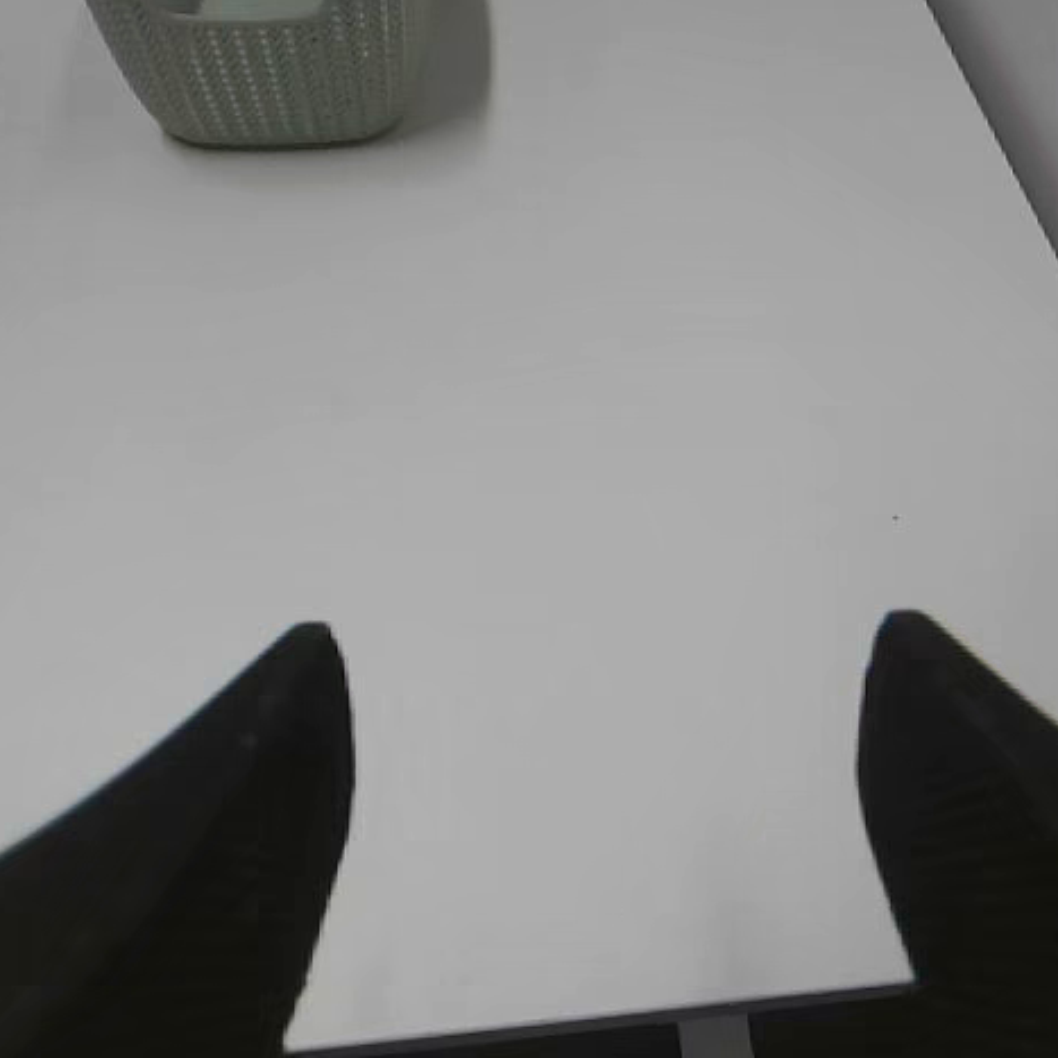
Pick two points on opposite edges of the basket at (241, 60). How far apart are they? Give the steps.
Actual size ~ 13.2 cm
Edge pixels: (114, 58), (422, 58)
Size in pixels = 422 - 114 = 308 px
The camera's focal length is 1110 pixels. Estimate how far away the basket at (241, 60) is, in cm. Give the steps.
Distance = focal length * actual size / size in pixels = 1110 * 13.2 / 308 = 47.6 cm
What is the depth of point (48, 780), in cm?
34.1
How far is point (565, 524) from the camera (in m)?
0.405
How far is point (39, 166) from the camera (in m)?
0.515
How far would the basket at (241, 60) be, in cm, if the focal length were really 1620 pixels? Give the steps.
Distance = focal length * actual size / size in pixels = 1620 * 13.2 / 308 = 69.4 cm
